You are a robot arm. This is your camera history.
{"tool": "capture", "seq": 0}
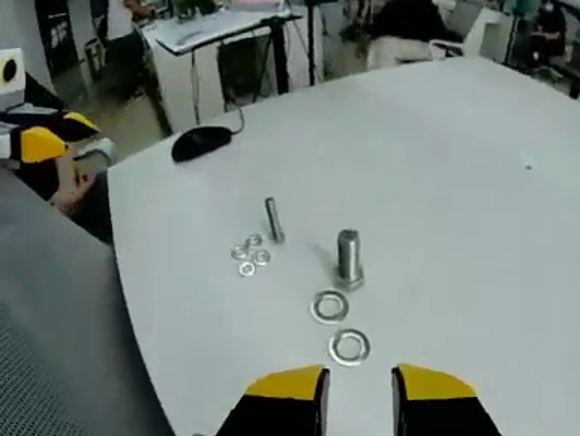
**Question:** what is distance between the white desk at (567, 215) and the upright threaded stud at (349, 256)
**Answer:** My estimate is 344 mm.

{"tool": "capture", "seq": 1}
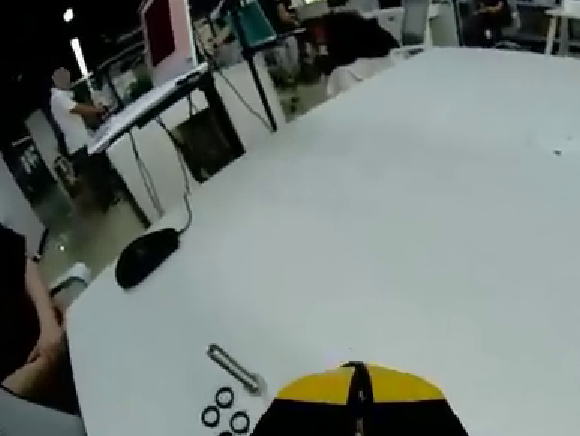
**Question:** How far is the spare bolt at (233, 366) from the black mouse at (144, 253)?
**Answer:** 265 mm

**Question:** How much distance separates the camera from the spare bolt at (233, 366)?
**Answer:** It's about 192 mm away.

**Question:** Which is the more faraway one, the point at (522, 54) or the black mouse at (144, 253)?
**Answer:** It would be the point at (522, 54).

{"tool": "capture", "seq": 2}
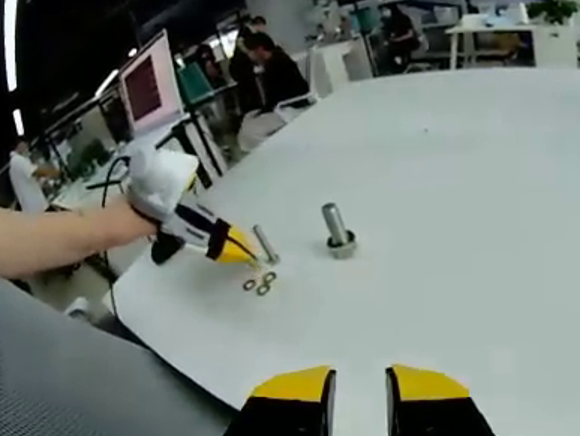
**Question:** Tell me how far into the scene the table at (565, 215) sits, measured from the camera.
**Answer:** About 275 mm.

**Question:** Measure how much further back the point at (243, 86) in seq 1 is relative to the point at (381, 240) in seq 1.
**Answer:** It's 1872 mm deeper.

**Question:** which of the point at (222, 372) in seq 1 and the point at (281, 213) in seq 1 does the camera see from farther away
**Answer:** The point at (281, 213) in seq 1 is the farther one.

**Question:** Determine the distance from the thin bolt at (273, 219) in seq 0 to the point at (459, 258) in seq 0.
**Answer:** Looks like 205 mm.

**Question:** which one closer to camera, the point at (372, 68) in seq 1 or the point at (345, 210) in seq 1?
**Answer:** The closer one is the point at (345, 210) in seq 1.

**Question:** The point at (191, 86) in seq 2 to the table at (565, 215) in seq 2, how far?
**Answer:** They're about 2080 mm apart.

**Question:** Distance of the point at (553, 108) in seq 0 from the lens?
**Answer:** I'd estimate 581 mm.

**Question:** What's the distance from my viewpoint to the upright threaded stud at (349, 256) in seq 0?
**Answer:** Roughly 269 mm.

